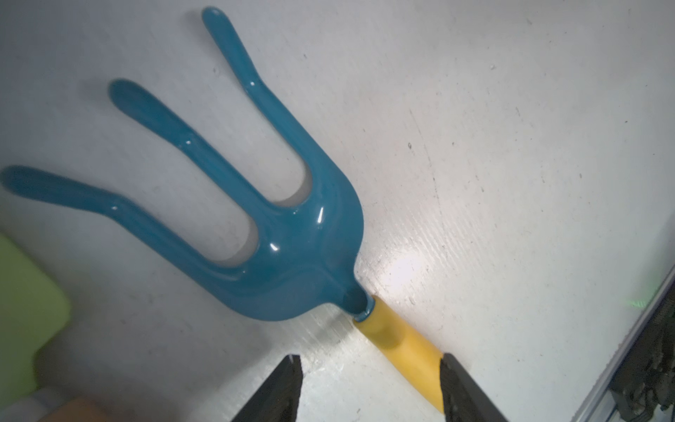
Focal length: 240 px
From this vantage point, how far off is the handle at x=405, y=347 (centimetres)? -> 11.5 cm
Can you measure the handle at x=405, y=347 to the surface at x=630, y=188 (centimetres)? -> 25.8 cm
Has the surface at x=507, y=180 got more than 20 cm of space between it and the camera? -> no
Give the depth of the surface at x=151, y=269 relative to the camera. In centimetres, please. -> 8.8 cm
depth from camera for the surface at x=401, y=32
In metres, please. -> 0.119 m
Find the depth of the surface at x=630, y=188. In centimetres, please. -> 21.2 cm
